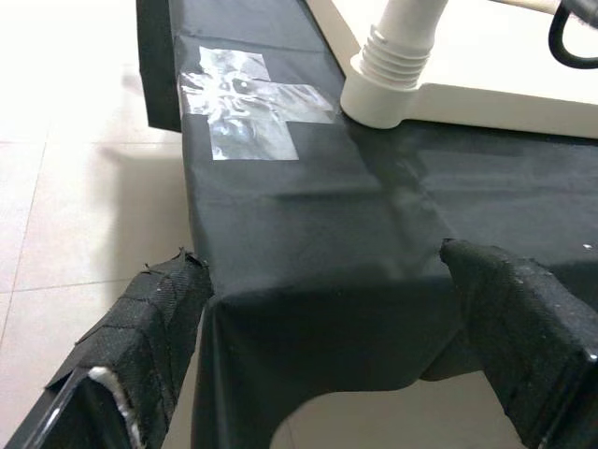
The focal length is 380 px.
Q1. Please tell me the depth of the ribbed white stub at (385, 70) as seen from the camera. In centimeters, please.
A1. 24.6 cm.

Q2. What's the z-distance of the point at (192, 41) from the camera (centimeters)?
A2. Maybe 30.2 cm.

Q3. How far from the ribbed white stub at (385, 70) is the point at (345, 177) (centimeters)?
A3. That's roughly 7.9 cm.

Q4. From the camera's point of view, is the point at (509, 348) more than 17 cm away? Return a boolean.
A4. false

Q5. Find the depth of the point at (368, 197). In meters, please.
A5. Estimated at 0.220 m.

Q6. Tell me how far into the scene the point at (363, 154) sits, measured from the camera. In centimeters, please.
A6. 24.9 cm from the camera.

